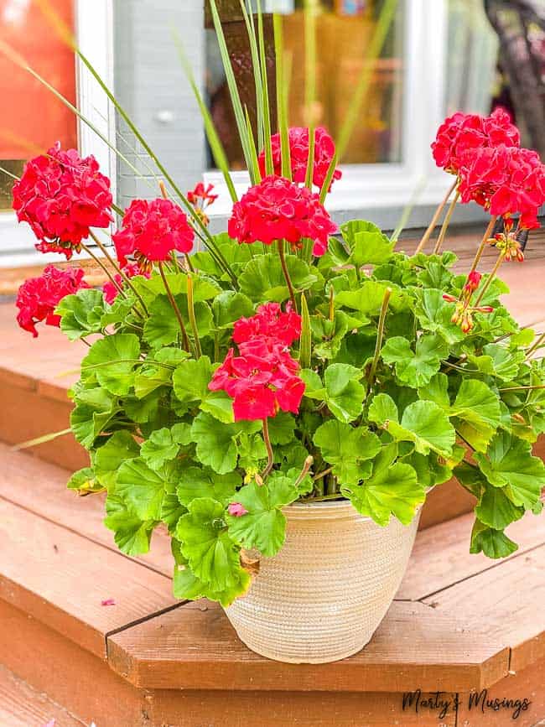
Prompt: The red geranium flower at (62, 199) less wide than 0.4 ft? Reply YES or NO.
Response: YES

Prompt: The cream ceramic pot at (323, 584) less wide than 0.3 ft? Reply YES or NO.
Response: NO

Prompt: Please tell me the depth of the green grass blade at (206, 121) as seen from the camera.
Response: 5.1 ft

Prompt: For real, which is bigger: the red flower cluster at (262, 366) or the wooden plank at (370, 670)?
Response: the wooden plank

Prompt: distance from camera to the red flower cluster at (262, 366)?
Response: 4.6 ft

